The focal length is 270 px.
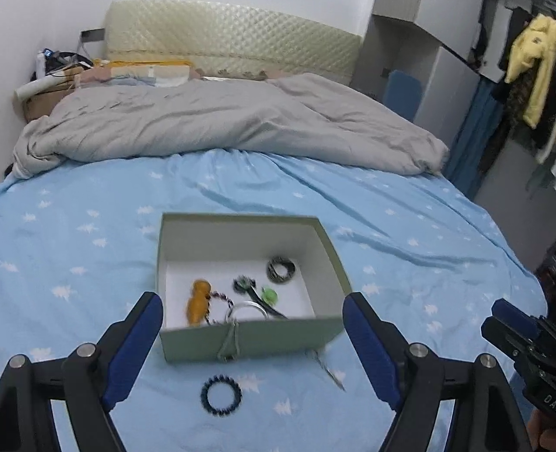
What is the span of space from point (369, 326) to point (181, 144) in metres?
0.69

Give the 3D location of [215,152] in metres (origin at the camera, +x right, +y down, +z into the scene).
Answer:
(-0.169, -0.201, 0.702)

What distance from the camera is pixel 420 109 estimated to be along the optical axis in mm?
1711

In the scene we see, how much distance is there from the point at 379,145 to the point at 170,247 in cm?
88.4

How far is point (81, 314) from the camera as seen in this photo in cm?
30.5

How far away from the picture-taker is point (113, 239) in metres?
0.42

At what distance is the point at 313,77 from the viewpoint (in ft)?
4.16

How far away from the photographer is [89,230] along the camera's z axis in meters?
0.42

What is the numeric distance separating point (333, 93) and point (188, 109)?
0.80 metres

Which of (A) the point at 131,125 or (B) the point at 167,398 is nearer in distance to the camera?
(B) the point at 167,398

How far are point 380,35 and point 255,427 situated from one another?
2.39 metres

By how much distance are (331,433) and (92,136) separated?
812 millimetres

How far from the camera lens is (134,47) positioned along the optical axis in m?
1.20

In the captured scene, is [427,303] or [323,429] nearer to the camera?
[323,429]

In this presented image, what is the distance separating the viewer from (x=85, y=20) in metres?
0.98

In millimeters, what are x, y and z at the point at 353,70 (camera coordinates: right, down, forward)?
(616, -1207, 1802)

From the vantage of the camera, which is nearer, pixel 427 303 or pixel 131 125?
pixel 427 303

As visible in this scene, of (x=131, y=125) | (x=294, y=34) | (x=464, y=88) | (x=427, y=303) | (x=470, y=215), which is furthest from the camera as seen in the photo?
(x=464, y=88)

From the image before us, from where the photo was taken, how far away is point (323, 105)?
114.2 cm

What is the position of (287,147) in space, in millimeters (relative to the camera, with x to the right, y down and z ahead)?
(31, -234, 779)

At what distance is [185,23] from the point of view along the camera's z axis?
1.23 metres

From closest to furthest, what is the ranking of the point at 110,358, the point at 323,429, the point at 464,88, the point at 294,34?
the point at 110,358
the point at 323,429
the point at 294,34
the point at 464,88

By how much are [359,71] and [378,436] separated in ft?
7.31
